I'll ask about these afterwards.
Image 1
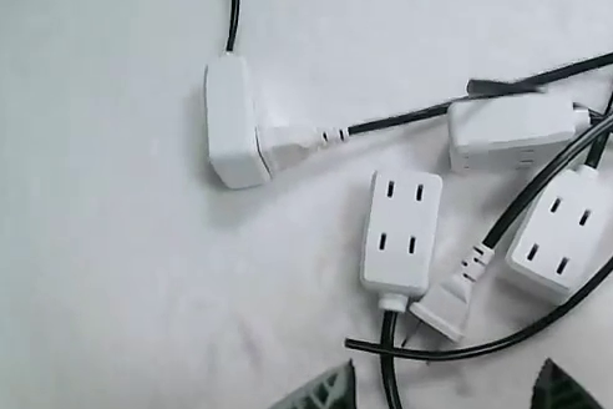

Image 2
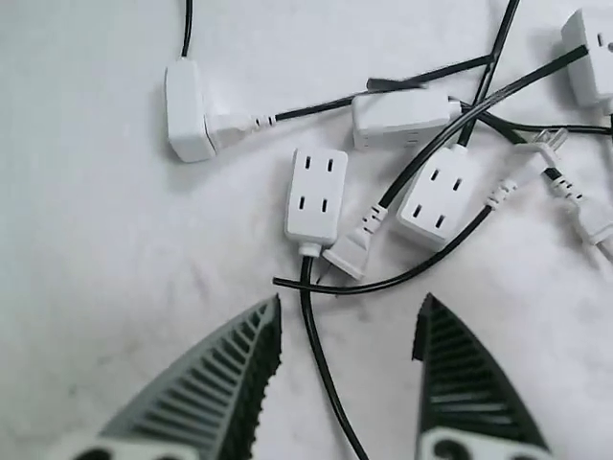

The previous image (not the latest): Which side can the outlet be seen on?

right

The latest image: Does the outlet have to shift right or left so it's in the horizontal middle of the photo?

left

